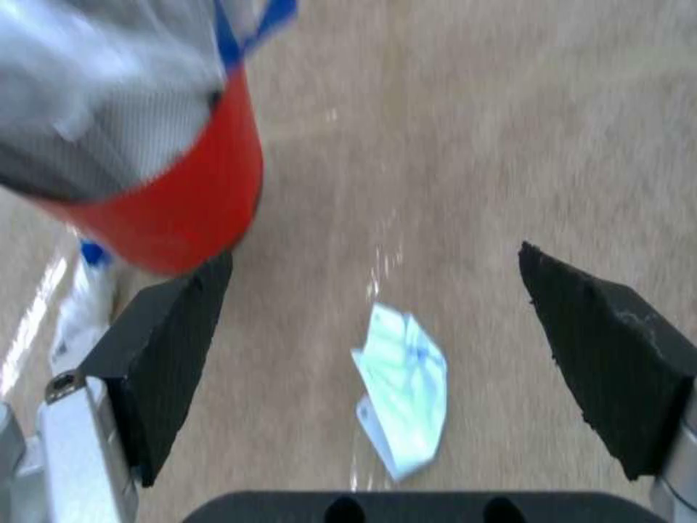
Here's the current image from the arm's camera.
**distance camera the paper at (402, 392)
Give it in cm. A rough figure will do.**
33 cm

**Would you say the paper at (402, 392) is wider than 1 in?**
yep

